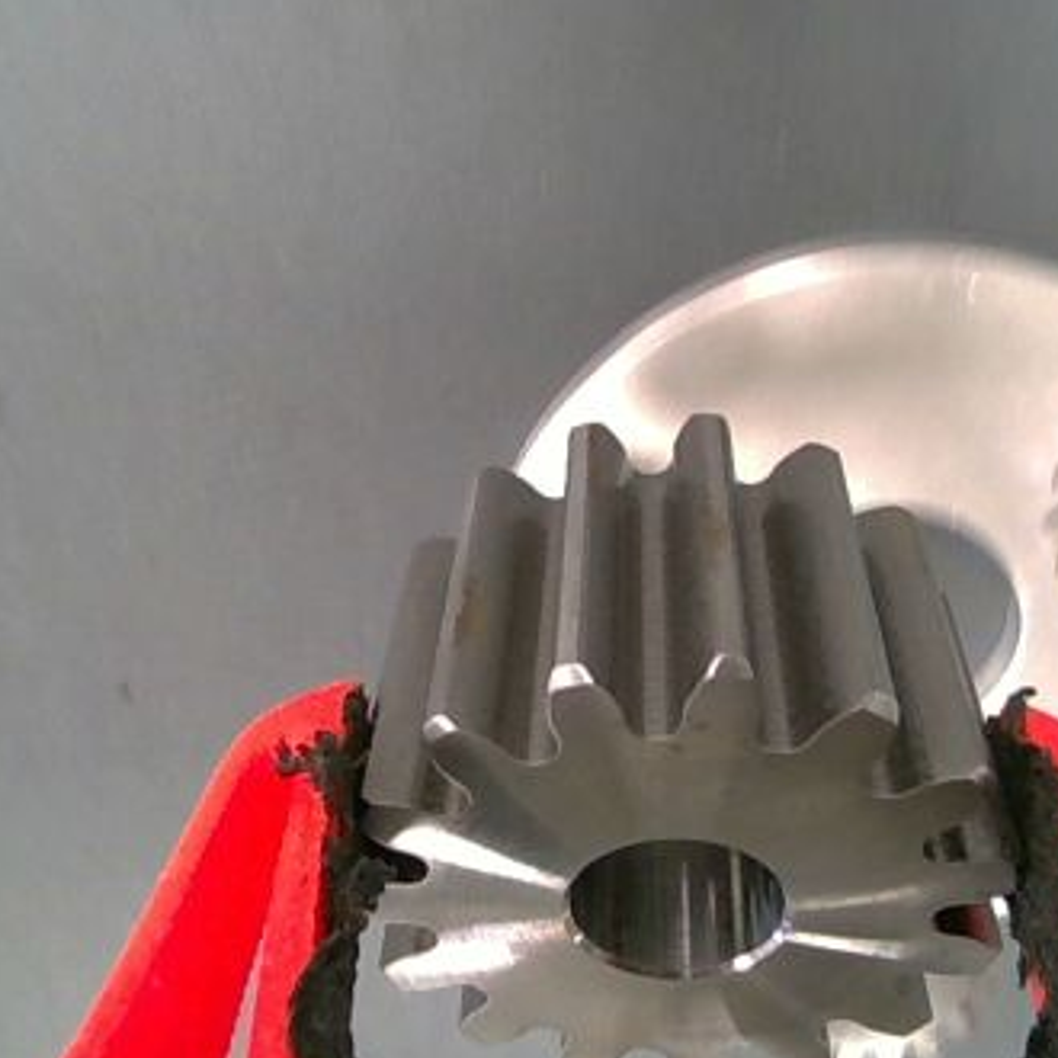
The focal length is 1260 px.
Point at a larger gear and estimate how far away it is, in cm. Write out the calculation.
Pixel: (690, 761)
Endpoints: (373, 747), (985, 747)
Span in the image = 985 - 373 = 612 px
Actual span ~ 4.2 cm
Distance = focal length * actual span / span in the image = 1260 * 4.2 / 612 = 8.6 cm
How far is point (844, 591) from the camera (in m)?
0.088
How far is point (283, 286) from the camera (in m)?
0.200
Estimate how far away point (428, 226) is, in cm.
19.6
